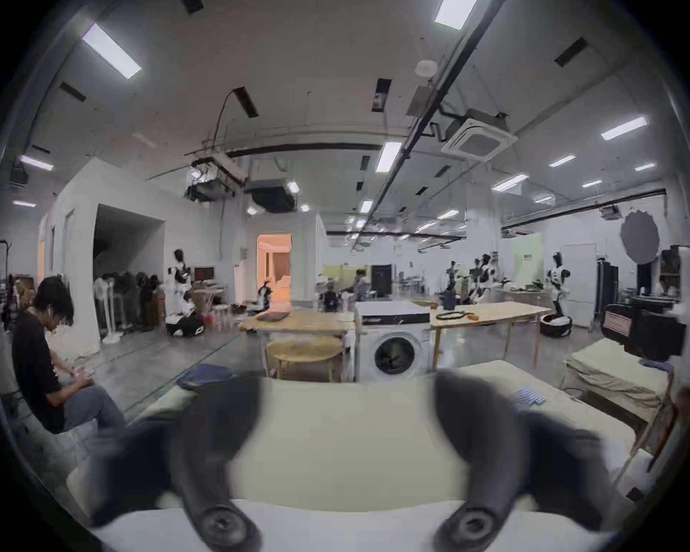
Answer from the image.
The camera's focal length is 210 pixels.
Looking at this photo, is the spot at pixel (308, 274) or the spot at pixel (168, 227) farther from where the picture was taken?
The spot at pixel (308, 274) is the more distant one.
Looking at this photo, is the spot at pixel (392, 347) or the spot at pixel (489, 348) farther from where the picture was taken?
The spot at pixel (489, 348) is the more distant one.
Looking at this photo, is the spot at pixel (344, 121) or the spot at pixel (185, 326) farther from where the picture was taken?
The spot at pixel (344, 121) is the more distant one.
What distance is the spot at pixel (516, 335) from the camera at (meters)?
Maybe 2.94 meters.
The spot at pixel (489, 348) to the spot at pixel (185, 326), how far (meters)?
Roughly 5.02 meters in a straight line.
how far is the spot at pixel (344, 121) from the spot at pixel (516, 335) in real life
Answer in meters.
approx 6.45 meters
